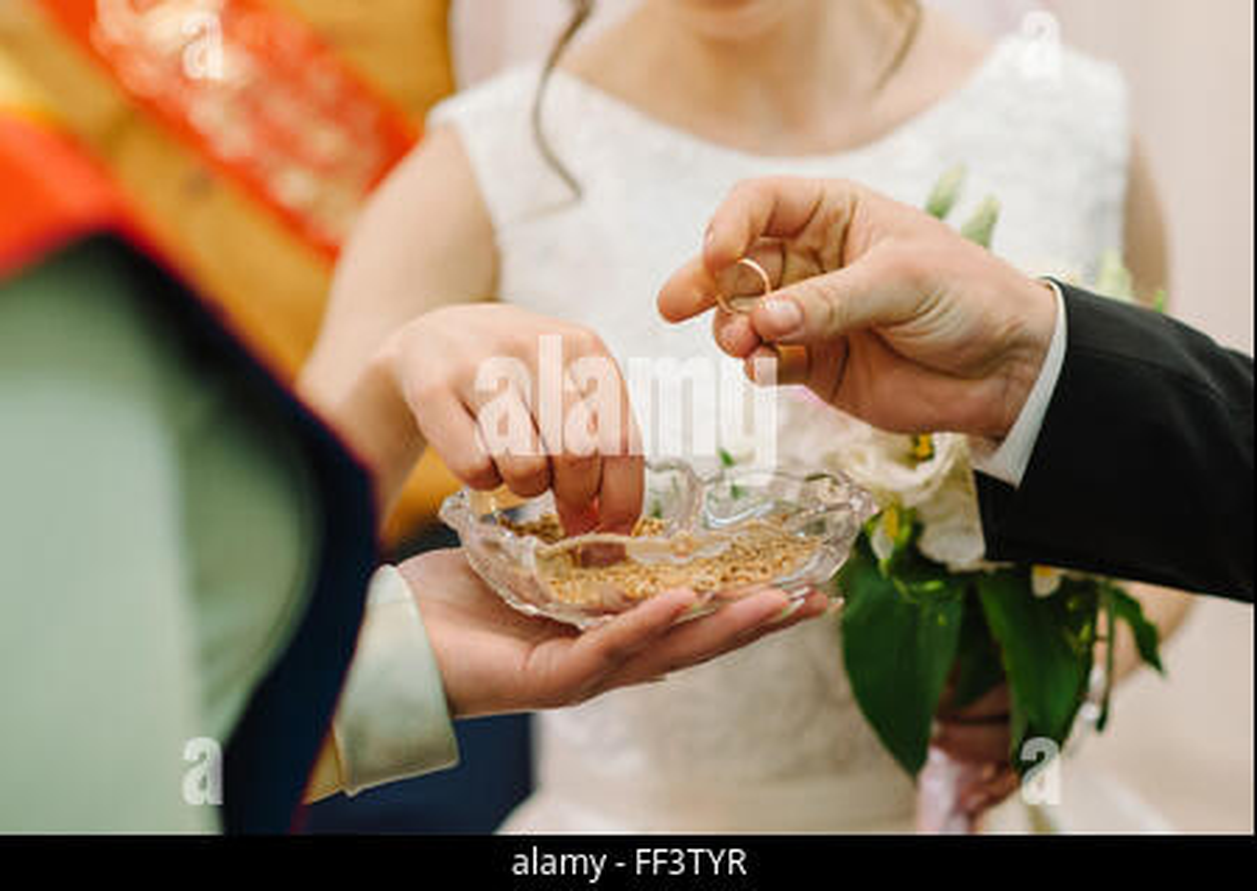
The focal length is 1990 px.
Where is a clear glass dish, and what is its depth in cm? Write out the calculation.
Location: (666, 540)
Edges: (470, 562), (872, 512)
Size in pixels = √((872 − 470)² + (562 − 512)²) = 405 px
Physical size ≈ 16.8 cm
Depth = focal length × physical size / size in pixels = 1990 × 16.8 / 405 = 82.5 cm
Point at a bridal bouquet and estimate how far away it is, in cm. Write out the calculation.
Location: (962, 590)
Edges: (939, 182), (1018, 769)
Size in pixels = √((1018 − 939)² + (769 − 182)²) = 592 px
Physical size ≈ 28.6 cm
Depth = focal length × physical size / size in pixels = 1990 × 28.6 / 592 = 96.1 cm
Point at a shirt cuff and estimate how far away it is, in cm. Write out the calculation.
Location: (392, 696)
Edges: (389, 780), (395, 568)
Size in pixels = √((395 − 389)² + (780 − 568)²) = 212 px
Physical size ≈ 8.7 cm
Depth = focal length × physical size / size in pixels = 1990 × 8.7 / 212 = 81.7 cm
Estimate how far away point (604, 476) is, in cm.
81.6
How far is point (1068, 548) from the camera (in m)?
0.921
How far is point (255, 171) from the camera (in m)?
1.365
